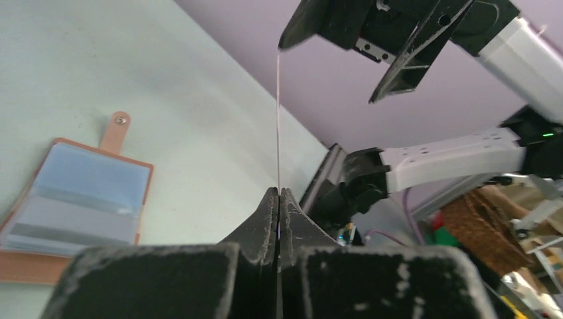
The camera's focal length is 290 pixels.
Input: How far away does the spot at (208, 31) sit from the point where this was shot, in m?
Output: 0.805 m
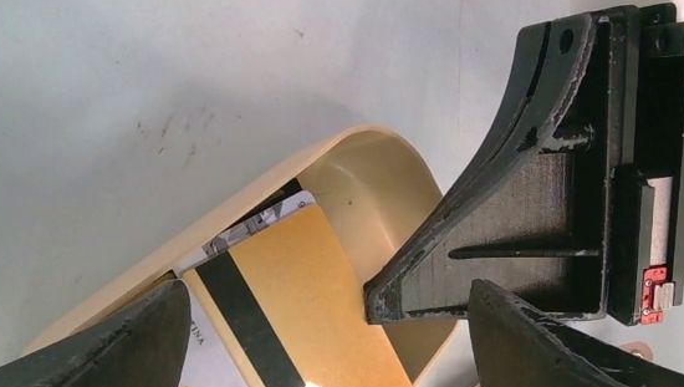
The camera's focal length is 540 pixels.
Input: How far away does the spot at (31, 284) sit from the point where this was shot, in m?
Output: 0.169 m
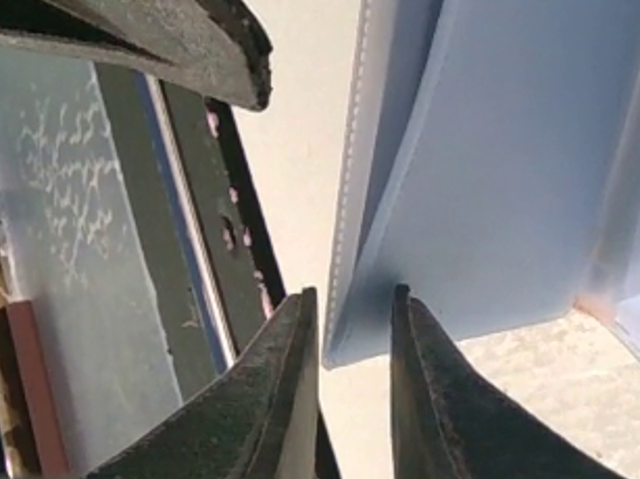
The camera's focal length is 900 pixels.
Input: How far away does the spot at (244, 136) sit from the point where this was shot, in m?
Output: 0.335 m
